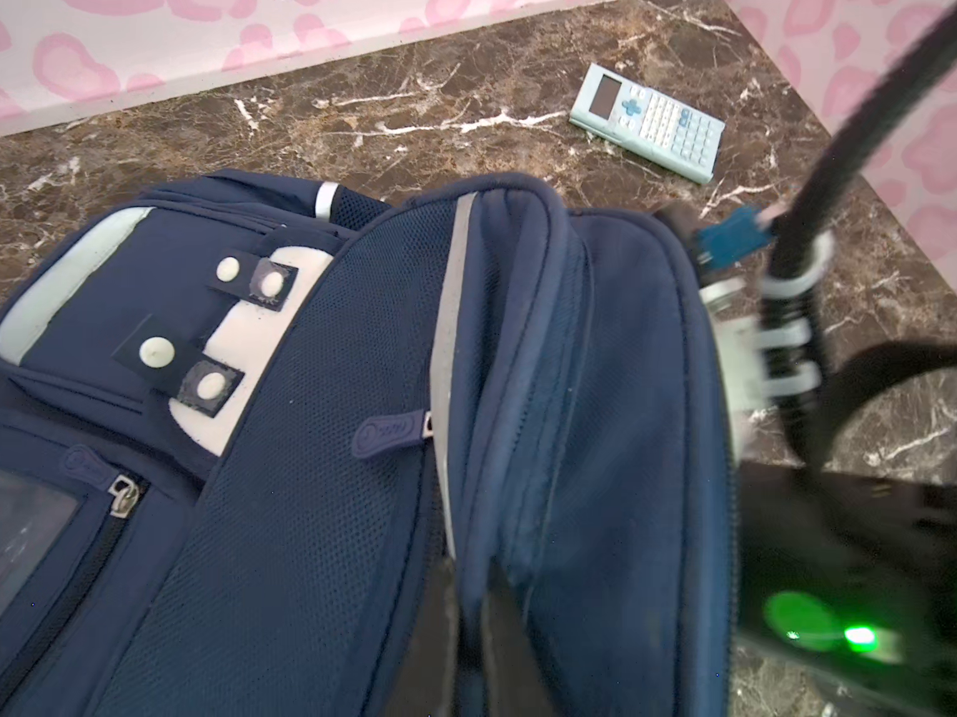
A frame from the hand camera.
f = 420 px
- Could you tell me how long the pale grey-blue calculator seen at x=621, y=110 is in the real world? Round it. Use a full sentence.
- The maximum extent of the pale grey-blue calculator seen at x=621, y=110 is roughly 0.16 meters.
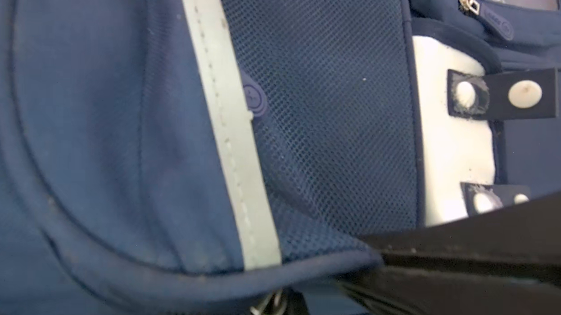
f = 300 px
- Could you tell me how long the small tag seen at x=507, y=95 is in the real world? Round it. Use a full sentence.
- The maximum extent of the small tag seen at x=507, y=95 is roughly 0.06 meters.
